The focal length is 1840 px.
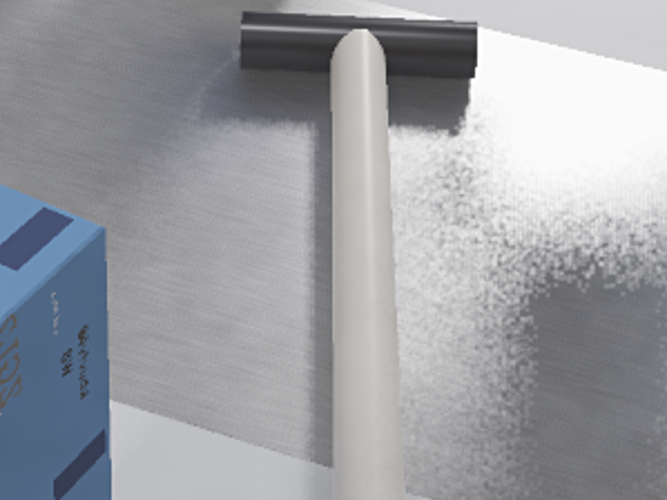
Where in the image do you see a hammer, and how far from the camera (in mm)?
(364,255), 724 mm

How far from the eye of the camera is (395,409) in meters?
0.665

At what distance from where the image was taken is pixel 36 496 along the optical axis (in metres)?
0.474

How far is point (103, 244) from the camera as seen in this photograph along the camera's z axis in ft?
1.501

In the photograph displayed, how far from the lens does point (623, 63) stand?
88.9 centimetres

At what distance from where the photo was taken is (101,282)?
1.521ft

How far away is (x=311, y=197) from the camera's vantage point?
2.601 ft

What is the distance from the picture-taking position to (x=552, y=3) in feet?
3.046
